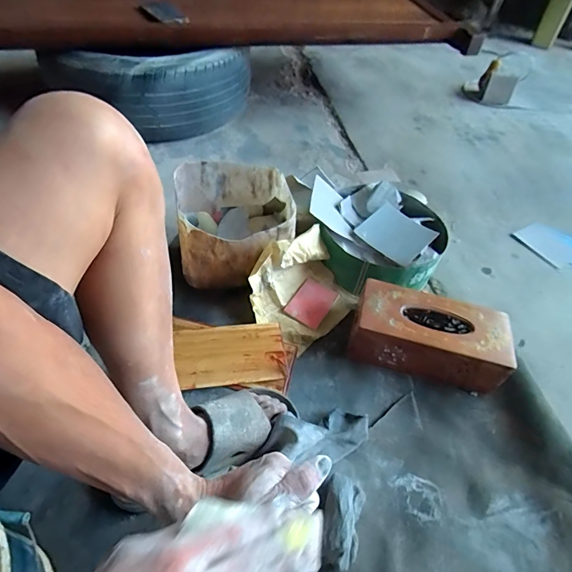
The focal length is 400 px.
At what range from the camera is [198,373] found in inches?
26.31

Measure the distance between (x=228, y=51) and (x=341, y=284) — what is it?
729 mm

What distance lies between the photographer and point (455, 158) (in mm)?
1216

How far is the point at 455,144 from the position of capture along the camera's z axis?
4.174 ft

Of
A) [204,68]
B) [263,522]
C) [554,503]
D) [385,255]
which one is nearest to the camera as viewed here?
[263,522]

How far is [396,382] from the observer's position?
2.289ft

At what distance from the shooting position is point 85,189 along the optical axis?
1.133 feet

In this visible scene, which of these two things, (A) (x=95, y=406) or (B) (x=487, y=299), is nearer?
(A) (x=95, y=406)

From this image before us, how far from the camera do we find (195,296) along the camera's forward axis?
0.781 meters

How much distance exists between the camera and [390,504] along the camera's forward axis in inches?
22.41

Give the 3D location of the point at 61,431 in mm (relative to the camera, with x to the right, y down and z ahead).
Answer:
(-162, 105, 287)

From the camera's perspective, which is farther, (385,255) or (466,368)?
(385,255)

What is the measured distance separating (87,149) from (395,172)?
95.3 centimetres

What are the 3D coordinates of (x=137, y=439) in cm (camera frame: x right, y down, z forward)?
(-11.7, 12.1, 31.3)

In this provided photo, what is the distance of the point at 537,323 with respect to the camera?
2.637 ft

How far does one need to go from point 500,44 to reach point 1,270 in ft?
7.763

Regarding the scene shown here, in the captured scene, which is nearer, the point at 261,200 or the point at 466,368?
the point at 466,368

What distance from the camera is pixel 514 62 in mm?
1653

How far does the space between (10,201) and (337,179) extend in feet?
2.842

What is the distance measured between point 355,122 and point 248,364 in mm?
967

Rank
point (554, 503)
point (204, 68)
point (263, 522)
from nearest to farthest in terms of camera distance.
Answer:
point (263, 522) < point (554, 503) < point (204, 68)

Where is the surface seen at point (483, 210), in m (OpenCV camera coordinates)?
(0.519, -0.198, 1.047)

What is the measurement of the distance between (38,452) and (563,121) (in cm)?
179.2
